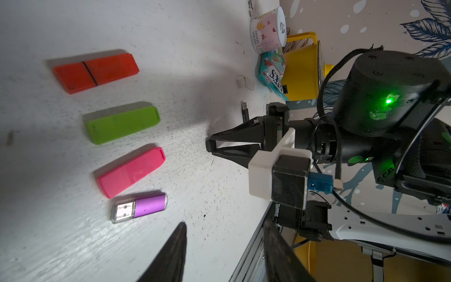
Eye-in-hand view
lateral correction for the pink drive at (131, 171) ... left
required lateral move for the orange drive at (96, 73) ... left
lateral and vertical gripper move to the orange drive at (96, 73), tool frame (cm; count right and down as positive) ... [-9.5, -7.5]
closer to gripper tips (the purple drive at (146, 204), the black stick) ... purple drive
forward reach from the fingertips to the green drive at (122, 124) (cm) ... 5.9
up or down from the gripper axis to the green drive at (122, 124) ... up
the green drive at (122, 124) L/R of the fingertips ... left
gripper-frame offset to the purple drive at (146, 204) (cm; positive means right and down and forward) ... [-7.3, 3.0, 4.3]
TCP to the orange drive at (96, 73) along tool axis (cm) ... 6.2
